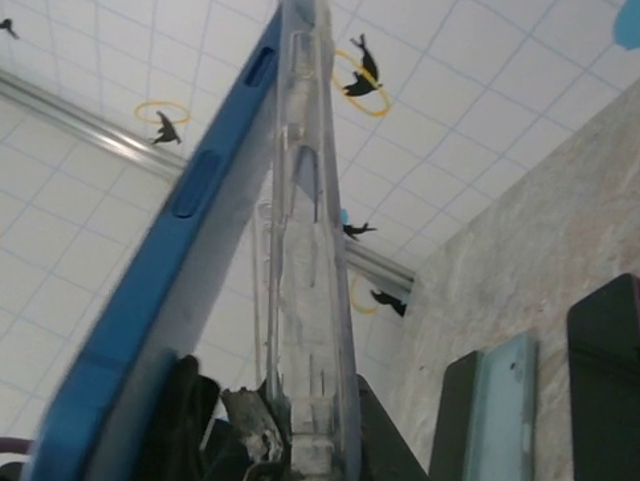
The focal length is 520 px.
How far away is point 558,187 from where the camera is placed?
55.5 centimetres

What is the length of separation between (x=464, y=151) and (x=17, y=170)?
68.1 centimetres

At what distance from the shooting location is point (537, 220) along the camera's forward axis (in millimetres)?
566

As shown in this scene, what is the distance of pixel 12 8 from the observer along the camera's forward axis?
0.72 metres

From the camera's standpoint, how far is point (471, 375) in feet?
1.73

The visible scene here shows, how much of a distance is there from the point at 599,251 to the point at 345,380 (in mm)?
430

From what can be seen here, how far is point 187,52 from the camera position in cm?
68.4

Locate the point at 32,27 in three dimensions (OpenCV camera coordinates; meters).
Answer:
(-0.427, -0.317, 0.737)

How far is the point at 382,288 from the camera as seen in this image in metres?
0.93

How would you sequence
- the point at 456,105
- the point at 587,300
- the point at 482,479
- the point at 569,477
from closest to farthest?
the point at 569,477 < the point at 587,300 < the point at 482,479 < the point at 456,105

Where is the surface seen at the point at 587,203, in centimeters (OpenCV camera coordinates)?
(24.9, -3.5, 48.6)

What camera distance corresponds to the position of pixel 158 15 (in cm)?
64.9

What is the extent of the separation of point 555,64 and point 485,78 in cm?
7.3

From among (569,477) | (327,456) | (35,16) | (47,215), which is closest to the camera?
(327,456)

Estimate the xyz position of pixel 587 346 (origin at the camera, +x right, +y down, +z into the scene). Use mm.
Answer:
(195, 77, 386)

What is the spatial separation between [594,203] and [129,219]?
0.66 m

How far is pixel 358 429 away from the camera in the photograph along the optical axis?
0.240 feet

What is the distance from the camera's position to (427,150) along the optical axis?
0.69 m

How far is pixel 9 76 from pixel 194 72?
0.37 meters

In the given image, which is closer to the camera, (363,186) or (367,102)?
(367,102)

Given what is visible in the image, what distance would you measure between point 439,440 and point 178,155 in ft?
1.99

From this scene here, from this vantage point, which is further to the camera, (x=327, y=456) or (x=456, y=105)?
(x=456, y=105)

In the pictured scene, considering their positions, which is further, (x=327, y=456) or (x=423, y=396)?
(x=423, y=396)
